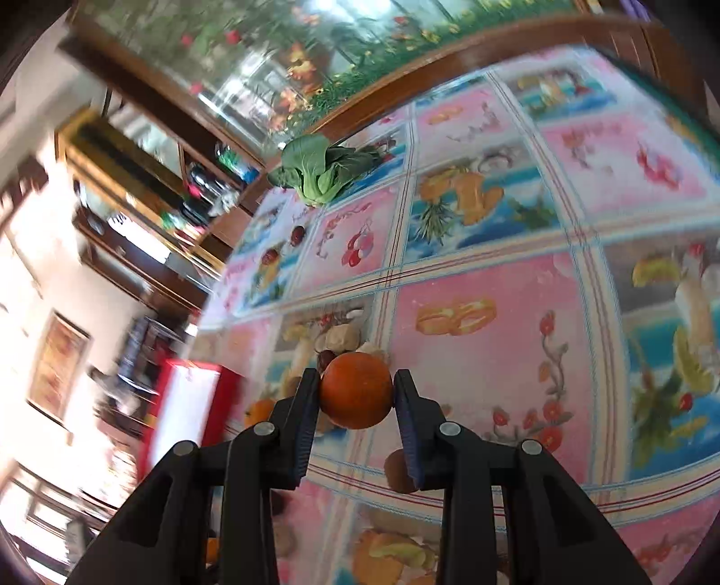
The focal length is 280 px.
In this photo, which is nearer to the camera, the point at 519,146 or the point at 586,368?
the point at 586,368

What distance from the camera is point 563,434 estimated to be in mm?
87

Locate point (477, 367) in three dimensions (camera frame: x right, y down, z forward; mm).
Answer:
(64, 33, 134)

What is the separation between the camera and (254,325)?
33.0 cm

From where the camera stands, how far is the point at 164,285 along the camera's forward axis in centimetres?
310.1

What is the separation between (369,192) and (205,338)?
36.2 centimetres

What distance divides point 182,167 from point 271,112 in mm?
1068

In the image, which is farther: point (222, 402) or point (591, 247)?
point (222, 402)

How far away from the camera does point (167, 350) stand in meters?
3.488

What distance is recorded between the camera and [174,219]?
5.420 feet

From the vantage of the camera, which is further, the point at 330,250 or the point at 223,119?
the point at 223,119

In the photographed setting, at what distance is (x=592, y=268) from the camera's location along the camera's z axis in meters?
0.110

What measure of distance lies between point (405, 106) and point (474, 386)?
1.445ft

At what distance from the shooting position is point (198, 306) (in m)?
3.430

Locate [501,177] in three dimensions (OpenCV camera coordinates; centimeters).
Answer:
(11.8, -10.3, 18.7)

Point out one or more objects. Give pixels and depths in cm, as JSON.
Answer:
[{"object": "red box", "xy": [193, 405], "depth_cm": 32.9}, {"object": "tablecloth", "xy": [494, 337], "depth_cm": 13.6}, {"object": "bok choy", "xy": [321, 173], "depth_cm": 34.0}]

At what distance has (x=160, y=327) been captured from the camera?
10.258 ft

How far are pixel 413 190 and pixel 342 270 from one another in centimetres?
10.8
